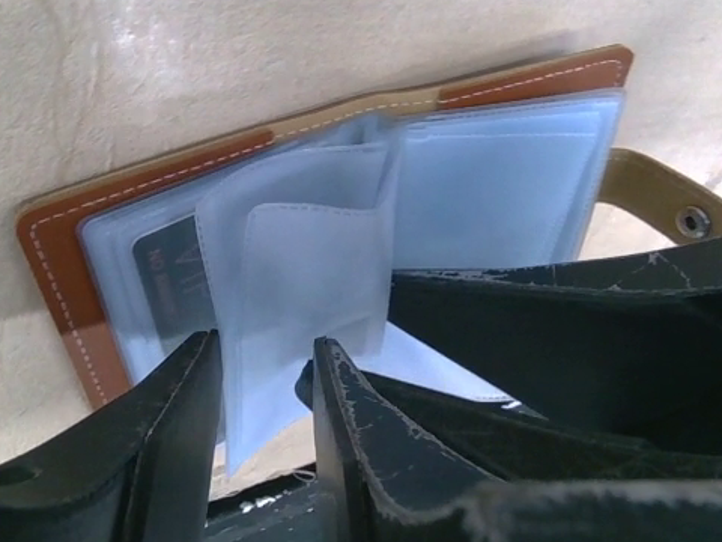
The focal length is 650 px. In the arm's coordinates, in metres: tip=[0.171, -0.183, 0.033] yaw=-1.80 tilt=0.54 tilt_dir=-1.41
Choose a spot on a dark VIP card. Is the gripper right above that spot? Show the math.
Dark VIP card: pixel (164, 252)
Where the gripper would land: (240, 311)
Offset right in the image ≈ -0.014 m
Offset up in the image ≈ 0.016 m
Image right, in the arm's axes = (cos(yaw), sin(yaw)) = (cos(-1.80), sin(-1.80)) = (-0.227, -0.974)
Image up, in the arm's axes = (-sin(yaw), cos(yaw)) = (0.974, -0.227)
Move = offset right × image right + offset up × image up = -0.014 × (-0.227, -0.974) + 0.016 × (0.974, -0.227) = (0.019, 0.010) m
Target = tip + move = (0.171, -0.183) + (0.019, 0.010) = (0.190, -0.173) m
Distance to move = √(0.019² + 0.010²) = 0.021 m
Lined up (within 0.02 m)? 0.021 ≥ 0.02, so no
